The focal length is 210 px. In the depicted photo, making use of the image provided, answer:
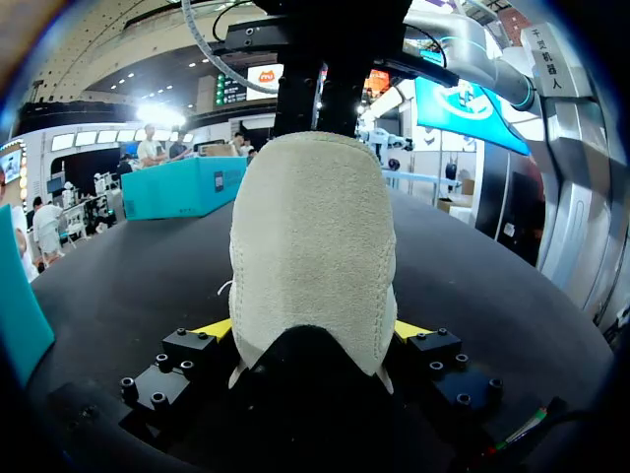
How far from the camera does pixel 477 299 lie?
0.16 meters

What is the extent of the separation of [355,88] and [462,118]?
5.152 feet

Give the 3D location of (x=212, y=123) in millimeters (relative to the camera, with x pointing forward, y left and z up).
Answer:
(4973, 3015, 3518)

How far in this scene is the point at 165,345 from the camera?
0.201ft

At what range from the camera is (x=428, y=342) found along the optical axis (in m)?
0.07

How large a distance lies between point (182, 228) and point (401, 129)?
19.169 feet

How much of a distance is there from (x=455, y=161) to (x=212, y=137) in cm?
620.3

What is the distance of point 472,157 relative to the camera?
2.33 metres

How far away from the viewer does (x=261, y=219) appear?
0.07m

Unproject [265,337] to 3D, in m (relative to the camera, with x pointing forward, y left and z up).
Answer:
(0.064, 0.016, -0.032)

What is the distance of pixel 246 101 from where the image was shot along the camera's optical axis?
4.83 meters

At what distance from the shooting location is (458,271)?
21.7 centimetres

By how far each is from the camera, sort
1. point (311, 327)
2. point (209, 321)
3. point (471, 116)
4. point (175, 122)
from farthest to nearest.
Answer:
point (175, 122) > point (471, 116) > point (209, 321) > point (311, 327)

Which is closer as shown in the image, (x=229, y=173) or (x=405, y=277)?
(x=405, y=277)

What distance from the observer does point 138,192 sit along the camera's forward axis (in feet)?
1.32

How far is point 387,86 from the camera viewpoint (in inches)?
174.95

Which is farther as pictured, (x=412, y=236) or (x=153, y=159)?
(x=153, y=159)

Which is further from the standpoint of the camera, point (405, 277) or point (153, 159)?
point (153, 159)

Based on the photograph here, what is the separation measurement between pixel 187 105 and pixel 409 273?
7.15 meters

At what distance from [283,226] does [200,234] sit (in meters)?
0.33

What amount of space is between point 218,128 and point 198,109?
1.00 m

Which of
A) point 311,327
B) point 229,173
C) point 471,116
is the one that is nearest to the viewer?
point 311,327

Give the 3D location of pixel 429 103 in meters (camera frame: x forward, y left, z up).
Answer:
(1.033, -0.801, 0.945)
